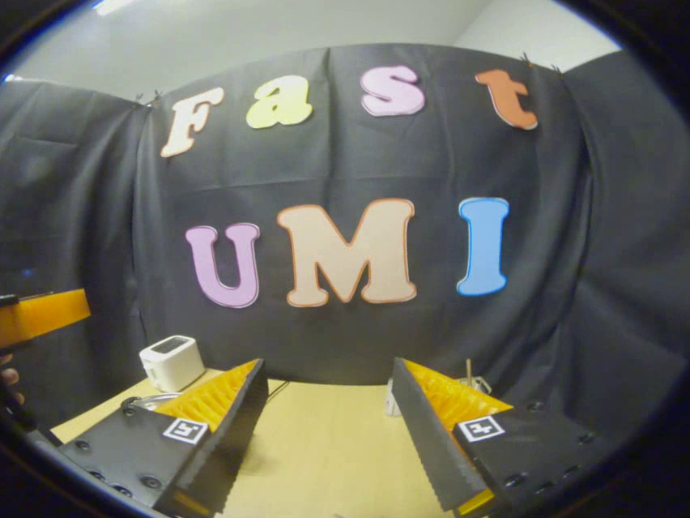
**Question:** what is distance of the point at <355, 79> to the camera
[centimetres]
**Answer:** Its depth is about 62.7 centimetres.

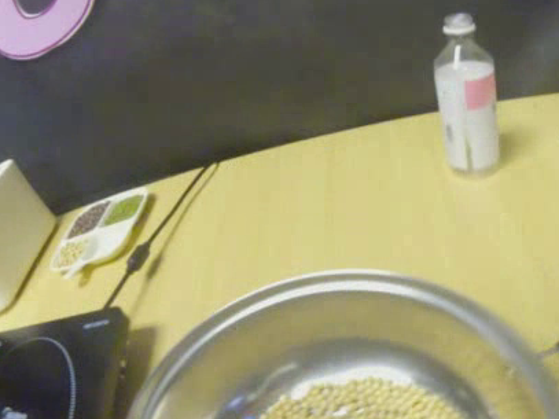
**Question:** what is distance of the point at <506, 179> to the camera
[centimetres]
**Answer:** Its depth is about 41.4 centimetres.

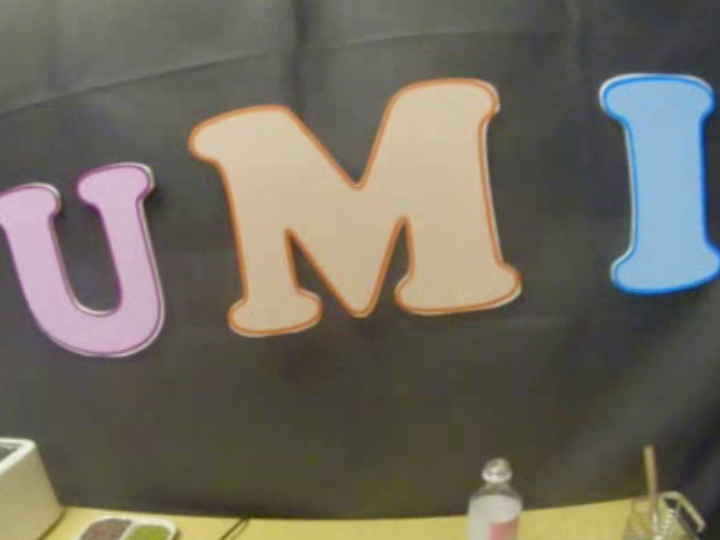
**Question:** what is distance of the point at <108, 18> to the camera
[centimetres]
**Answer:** Its depth is about 65.6 centimetres.

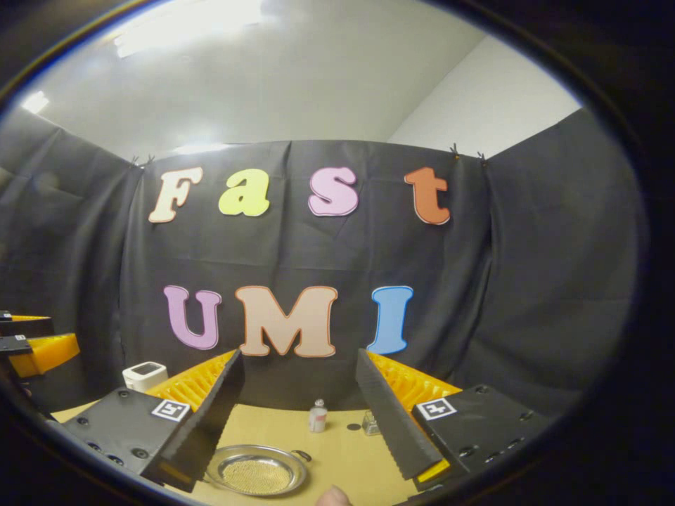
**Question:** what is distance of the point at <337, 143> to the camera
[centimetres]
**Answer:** Its depth is about 93.6 centimetres.

